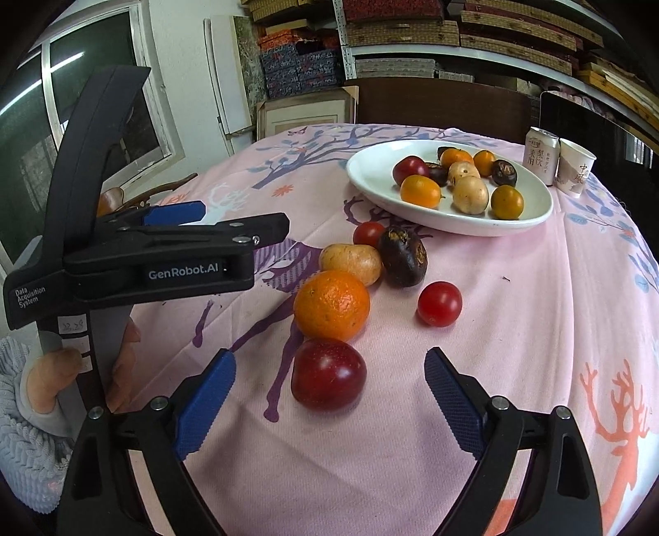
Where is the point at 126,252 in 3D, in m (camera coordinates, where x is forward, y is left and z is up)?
(0.068, 0.073, 0.010)

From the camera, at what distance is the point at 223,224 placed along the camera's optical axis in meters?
0.11

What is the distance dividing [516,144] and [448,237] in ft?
1.60

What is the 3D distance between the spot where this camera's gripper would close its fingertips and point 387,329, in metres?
0.05

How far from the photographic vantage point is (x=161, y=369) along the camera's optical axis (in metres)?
0.15

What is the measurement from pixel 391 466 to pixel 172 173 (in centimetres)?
146.1

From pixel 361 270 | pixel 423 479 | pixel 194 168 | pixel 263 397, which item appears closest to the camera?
pixel 423 479

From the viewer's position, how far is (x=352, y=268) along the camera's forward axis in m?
0.16

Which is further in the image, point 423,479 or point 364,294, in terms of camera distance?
point 364,294

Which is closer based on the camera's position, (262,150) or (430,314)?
(430,314)

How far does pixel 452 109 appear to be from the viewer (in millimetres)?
846

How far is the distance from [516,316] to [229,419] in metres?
0.21

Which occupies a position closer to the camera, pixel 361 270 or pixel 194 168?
pixel 361 270

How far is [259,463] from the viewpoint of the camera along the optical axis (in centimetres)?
10.7

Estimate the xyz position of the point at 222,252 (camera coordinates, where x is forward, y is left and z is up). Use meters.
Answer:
(0.086, 0.040, 0.011)

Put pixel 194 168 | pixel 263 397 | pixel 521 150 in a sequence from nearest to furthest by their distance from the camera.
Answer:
1. pixel 263 397
2. pixel 521 150
3. pixel 194 168

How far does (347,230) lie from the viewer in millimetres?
244

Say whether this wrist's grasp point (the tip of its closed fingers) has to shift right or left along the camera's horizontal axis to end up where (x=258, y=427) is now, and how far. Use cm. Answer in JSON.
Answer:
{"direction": "left", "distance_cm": 4.2}

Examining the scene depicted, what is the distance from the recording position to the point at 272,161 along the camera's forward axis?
44.8 centimetres

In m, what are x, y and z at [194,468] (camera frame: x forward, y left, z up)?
(0.102, 0.080, -0.110)

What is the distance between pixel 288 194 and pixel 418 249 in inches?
8.37

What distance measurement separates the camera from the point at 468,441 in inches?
2.54

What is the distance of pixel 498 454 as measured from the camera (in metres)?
0.04

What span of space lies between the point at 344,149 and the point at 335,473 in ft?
1.54

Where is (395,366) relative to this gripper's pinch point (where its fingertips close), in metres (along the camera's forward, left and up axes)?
(0.013, -0.037, -0.014)

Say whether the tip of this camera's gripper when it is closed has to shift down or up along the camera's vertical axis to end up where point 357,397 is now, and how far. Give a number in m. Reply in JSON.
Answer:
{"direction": "down", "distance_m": 0.029}

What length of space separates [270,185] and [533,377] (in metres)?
0.39
